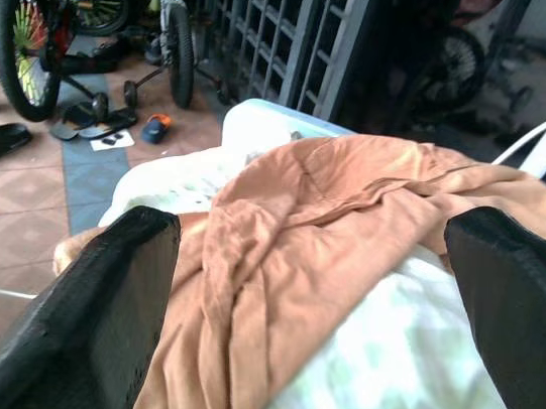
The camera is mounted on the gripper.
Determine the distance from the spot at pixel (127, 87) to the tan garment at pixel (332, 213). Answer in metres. 1.287 m
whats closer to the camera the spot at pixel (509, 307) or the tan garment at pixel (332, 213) The spot at pixel (509, 307)
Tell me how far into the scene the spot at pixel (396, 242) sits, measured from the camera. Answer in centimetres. 27.8 cm
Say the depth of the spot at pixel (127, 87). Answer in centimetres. 141.7 cm
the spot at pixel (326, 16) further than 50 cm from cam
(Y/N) Y
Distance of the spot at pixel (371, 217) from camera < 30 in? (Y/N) Y
